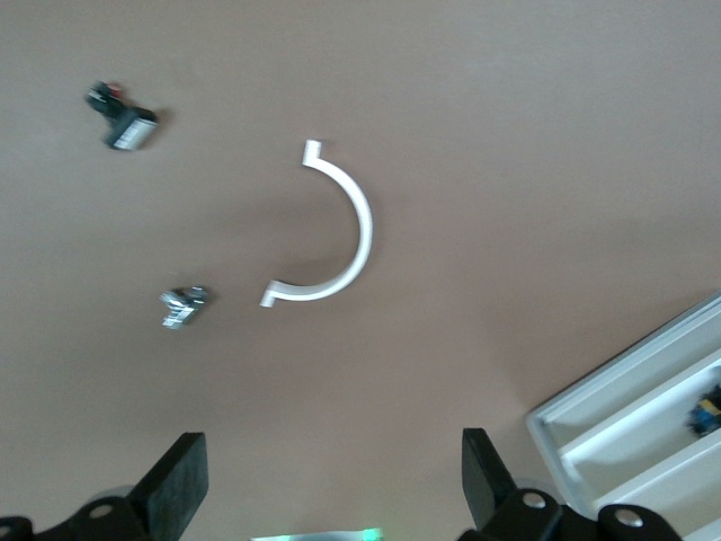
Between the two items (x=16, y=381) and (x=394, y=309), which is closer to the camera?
(x=394, y=309)

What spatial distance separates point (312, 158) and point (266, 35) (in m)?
0.13

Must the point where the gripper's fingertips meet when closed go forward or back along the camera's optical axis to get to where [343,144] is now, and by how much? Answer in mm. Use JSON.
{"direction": "forward", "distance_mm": 297}

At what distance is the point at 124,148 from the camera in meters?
0.45

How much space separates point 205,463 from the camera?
0.506ft

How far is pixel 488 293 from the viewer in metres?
0.51

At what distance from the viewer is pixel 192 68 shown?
441 mm

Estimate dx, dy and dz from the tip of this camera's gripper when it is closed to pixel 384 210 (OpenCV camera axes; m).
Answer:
(0.033, -0.134, 0.318)

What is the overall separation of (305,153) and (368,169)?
0.227 feet

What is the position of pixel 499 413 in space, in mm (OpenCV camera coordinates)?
(176, 178, 563)

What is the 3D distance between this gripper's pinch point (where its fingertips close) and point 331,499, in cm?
52.8

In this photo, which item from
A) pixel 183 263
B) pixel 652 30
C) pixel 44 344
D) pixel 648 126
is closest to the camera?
pixel 652 30

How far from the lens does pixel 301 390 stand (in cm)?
56.3

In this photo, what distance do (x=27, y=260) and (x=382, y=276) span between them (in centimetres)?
42.5

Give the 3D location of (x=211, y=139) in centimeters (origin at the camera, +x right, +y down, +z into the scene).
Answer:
(-16.3, -14.5, 46.4)

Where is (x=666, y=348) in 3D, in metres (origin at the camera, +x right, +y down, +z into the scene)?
(0.346, 0.084, 0.494)

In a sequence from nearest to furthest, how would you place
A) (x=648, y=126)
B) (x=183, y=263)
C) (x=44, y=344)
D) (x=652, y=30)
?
(x=652, y=30) < (x=648, y=126) < (x=183, y=263) < (x=44, y=344)

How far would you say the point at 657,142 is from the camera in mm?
447

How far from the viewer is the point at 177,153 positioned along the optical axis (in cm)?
47.0

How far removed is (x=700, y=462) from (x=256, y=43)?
570 millimetres

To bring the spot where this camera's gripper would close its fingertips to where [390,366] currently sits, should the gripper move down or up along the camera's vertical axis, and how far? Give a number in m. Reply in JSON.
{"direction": "down", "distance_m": 0.052}

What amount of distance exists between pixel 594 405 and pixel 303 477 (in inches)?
15.50

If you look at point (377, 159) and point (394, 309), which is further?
point (394, 309)

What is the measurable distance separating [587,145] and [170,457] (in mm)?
473

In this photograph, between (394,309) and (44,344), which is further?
(44,344)

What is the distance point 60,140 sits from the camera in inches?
18.50

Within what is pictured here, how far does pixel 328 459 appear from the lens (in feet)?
1.96
